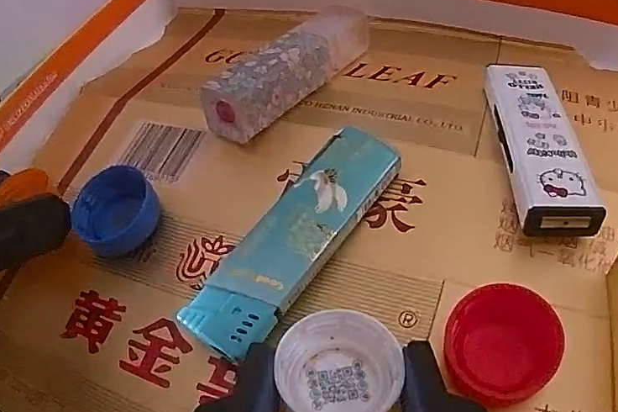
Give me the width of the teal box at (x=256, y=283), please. Roughly 2.2 cm.
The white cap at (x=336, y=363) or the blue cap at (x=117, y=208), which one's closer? The white cap.
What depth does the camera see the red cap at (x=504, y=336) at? Roughly 12.7 cm.
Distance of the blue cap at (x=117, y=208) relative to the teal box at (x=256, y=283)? Roughly 6.5 cm.
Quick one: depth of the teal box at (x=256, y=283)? Roughly 13.7 cm.
